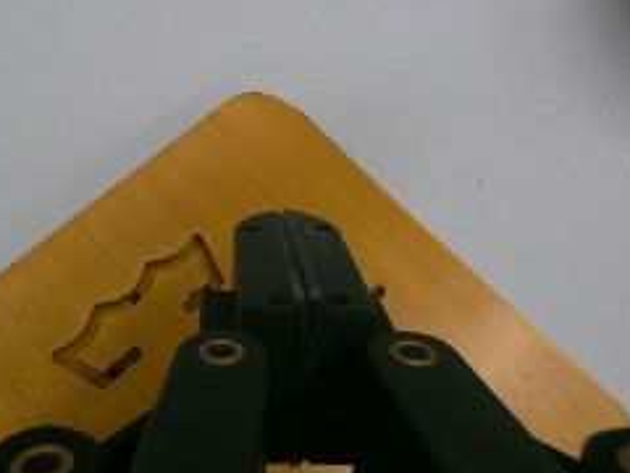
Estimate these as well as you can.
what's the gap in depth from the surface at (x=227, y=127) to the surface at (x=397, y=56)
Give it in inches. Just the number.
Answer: 1.4
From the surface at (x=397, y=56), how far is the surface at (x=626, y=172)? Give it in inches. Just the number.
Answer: 3.2
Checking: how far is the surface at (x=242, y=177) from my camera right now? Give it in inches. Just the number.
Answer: 6.2
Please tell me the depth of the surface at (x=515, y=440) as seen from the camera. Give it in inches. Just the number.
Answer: 2.4
